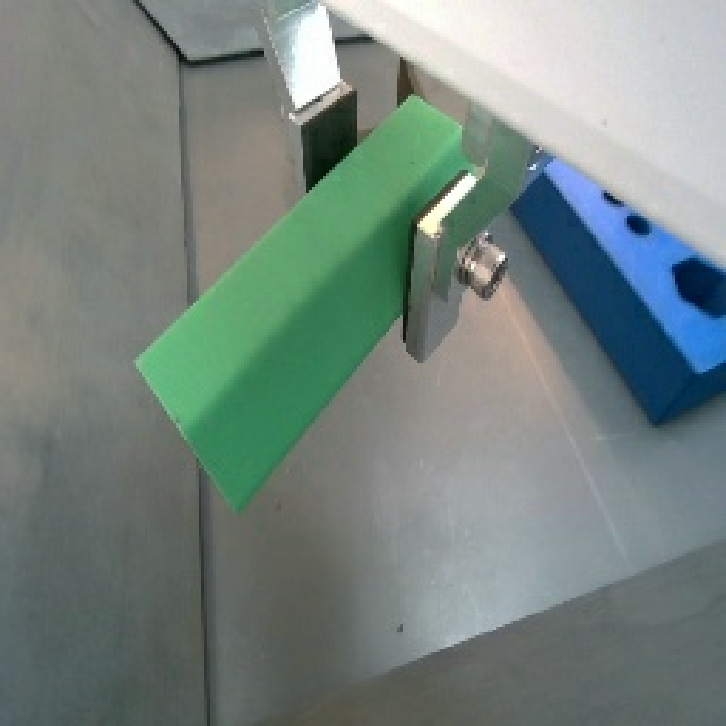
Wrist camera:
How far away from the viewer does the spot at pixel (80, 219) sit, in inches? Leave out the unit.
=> 12.0
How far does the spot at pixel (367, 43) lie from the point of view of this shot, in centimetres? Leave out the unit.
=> 55.1
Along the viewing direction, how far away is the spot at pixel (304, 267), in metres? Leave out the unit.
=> 0.108
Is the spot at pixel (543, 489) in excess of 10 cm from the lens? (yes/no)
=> yes
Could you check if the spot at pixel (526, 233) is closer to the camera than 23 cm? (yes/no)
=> no
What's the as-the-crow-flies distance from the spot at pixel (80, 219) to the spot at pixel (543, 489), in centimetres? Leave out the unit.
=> 34.2
